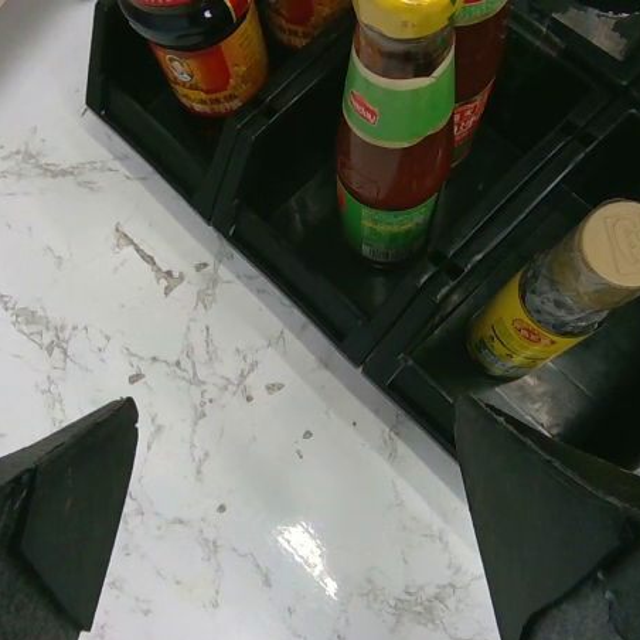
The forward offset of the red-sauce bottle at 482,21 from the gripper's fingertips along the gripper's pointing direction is 16 centimetres.
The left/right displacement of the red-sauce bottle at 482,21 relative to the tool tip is 8 centimetres to the right.
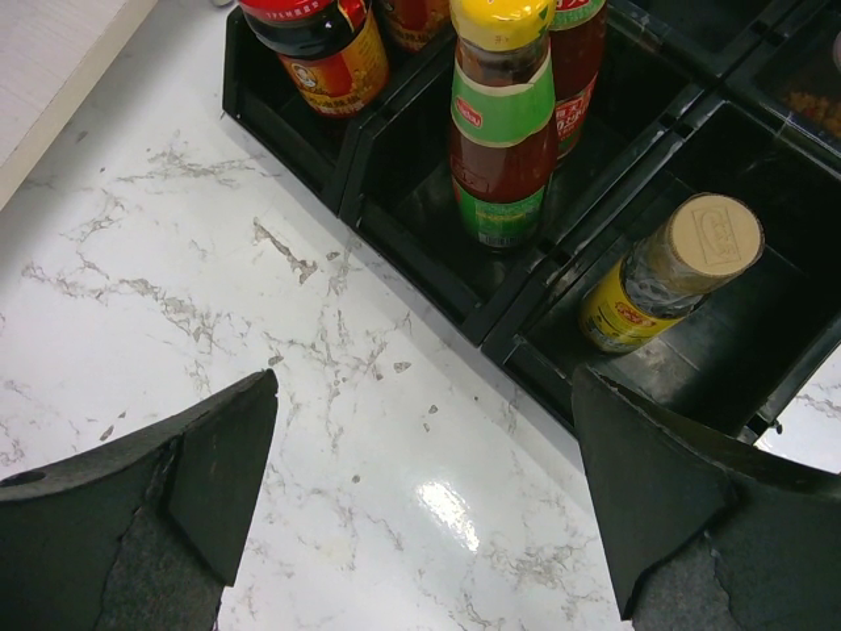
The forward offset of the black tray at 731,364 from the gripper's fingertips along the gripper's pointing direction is 9 centimetres.
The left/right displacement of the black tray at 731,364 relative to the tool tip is 18 centimetres to the right.
